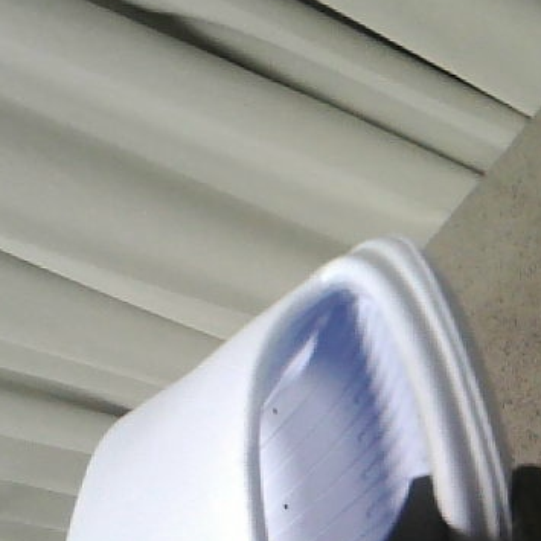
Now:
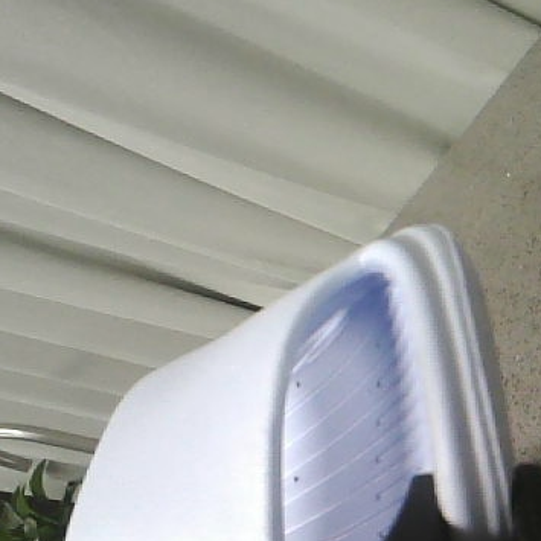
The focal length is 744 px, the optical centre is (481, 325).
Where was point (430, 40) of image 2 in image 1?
[377, 184]
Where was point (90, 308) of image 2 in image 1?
[27, 440]
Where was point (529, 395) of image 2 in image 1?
hidden
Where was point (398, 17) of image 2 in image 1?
[347, 164]
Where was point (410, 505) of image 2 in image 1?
on the gripper
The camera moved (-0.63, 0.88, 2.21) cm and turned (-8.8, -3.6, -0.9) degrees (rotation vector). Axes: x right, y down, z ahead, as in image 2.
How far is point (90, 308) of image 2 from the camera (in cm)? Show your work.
Match in image 1: (27, 440)
Lens distortion: too large to triangulate
Depth ≈ 100.1 cm
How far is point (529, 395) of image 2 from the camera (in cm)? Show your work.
Match in image 1: hidden, so can't triangulate
Depth ≈ 47.3 cm
